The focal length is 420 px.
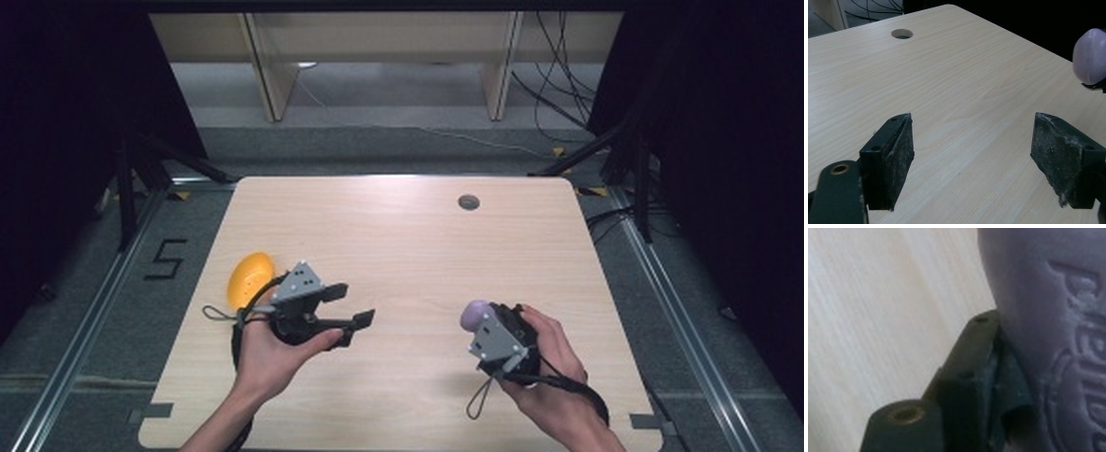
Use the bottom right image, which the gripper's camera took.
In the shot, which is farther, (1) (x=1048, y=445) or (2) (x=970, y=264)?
(2) (x=970, y=264)

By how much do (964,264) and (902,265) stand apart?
37 mm

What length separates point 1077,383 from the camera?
72 mm

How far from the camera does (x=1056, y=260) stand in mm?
67

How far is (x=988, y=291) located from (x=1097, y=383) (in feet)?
0.585

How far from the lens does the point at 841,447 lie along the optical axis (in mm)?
195

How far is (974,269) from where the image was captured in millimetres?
245

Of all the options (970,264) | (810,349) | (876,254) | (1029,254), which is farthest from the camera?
(970,264)

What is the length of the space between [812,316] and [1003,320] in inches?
5.52

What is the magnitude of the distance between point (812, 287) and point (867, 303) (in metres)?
0.024

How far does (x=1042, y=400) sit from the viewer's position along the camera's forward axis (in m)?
0.076

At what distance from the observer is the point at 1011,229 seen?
69 mm

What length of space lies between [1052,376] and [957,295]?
16.6 centimetres

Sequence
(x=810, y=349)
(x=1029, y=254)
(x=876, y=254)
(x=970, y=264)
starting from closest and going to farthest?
(x=1029, y=254), (x=810, y=349), (x=876, y=254), (x=970, y=264)

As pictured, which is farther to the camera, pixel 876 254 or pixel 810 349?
pixel 876 254

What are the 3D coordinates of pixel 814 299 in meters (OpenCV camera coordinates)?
(-0.060, -0.018, 0.203)

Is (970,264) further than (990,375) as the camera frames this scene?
Yes

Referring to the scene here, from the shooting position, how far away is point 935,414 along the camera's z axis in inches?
2.78

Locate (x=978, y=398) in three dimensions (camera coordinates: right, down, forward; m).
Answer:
(0.004, 0.009, 0.071)

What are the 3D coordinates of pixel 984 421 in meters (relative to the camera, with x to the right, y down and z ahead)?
(0.005, 0.014, 0.073)

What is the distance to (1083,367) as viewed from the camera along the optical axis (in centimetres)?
7.1

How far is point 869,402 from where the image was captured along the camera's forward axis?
20.4 centimetres

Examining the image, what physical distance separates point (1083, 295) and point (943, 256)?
0.177 meters
